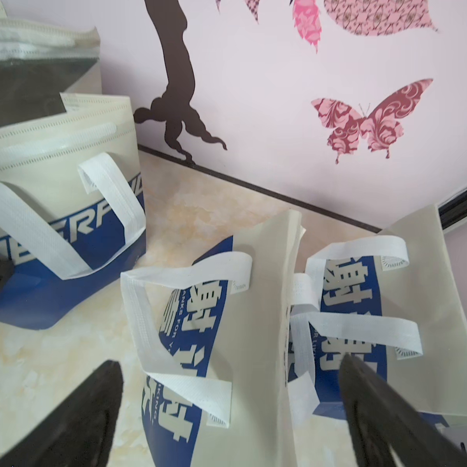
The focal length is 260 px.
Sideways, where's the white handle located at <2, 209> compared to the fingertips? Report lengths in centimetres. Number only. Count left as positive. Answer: +17.6
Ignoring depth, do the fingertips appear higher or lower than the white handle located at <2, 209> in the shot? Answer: lower
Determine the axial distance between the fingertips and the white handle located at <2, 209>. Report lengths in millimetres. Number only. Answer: 119
